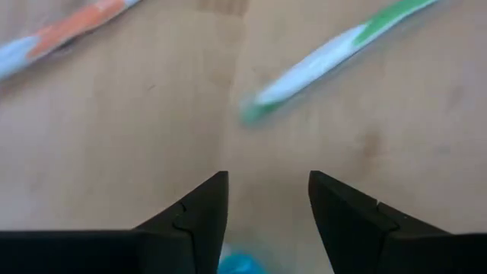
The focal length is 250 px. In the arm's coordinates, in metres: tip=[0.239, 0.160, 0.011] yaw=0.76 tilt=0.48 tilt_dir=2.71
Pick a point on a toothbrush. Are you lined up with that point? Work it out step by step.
Toothbrush: at (333, 52)
Spot straight below the gripper: (271, 177)
Error right in the picture ≈ 0.030 m
Error up in the picture ≈ 0.059 m
Picture right, in the arm's axes = (cos(yaw), sin(yaw)) = (cos(0.76), sin(0.76)) = (0.725, 0.689)
Picture up, in the arm's axes = (-sin(yaw), cos(yaw)) = (-0.689, 0.725)
Move = error right × picture right + error up × picture up = 0.030 × (0.725, 0.689) + 0.059 × (-0.689, 0.725) = (-0.019, 0.063) m
New position = tip + move = (0.239, 0.160) + (-0.019, 0.063) = (0.220, 0.223) m
Distance to move = √((-0.019)² + 0.063²) = 0.066 m
Lined up (within 0.02 m)? 0.066 ≥ 0.02, so no
